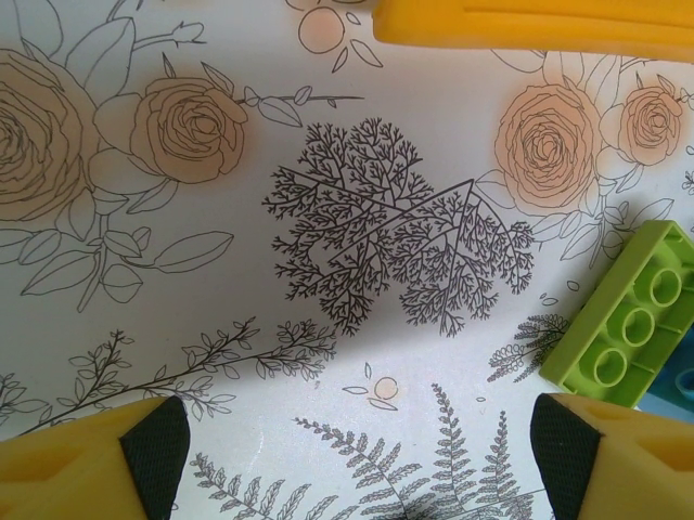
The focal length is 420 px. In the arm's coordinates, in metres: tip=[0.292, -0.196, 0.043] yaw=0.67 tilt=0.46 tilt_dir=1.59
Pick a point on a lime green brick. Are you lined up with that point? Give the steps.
Lime green brick: pixel (634, 326)
Going straight down, the gripper lands at: (328, 371)
Gap right in the picture ≈ 0.101 m
Gap up in the picture ≈ 0.007 m
Picture right, in the arm's axes = (cos(yaw), sin(yaw)) = (cos(0.67), sin(0.67)) = (0.784, 0.621)
Picture up, in the arm's axes = (-sin(yaw), cos(yaw)) = (-0.621, 0.784)
Move = gap right × picture right + gap up × picture up = 0.101 × (0.784, 0.621) + 0.007 × (-0.621, 0.784) = (0.075, 0.068) m
New position = tip + move = (0.292, -0.196) + (0.075, 0.068) = (0.367, -0.128) m
Distance to move = √(0.075² + 0.068²) = 0.101 m
Lined up (within 0.02 m)? 0.101 ≥ 0.02, so no
